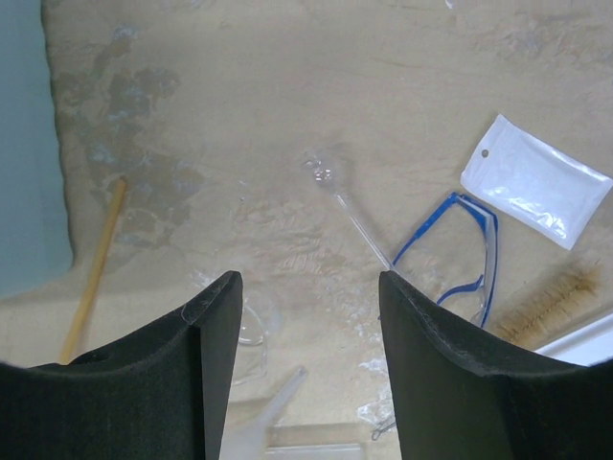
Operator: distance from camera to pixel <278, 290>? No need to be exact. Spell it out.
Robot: Three hundred twenty-eight millimetres.
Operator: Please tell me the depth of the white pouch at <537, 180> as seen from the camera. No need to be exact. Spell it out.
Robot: Three hundred two millimetres.
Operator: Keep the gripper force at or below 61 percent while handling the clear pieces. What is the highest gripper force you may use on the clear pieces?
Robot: The highest gripper force allowed is 61 percent.
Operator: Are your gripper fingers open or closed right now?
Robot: Open
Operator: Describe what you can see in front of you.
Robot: Several items are spread over a tan surface with some darker patches, including a clear piece with a rounded end and thin stem, blue-framed glasses, a white pouch and a brown bristle brush. A wooden stick and a large blue-grey object are on the left, and more clear pieces lie near the bottom. Two dark gripper fingers reach in from the lower edge.
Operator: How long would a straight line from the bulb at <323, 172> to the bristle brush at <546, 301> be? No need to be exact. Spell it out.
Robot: One hundred ninety-two millimetres.
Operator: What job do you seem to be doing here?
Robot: Picking up or sorting lab items
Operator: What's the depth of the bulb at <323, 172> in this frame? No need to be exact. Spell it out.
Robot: Three hundred twenty-three millimetres.
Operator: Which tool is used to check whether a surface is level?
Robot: A spirit level
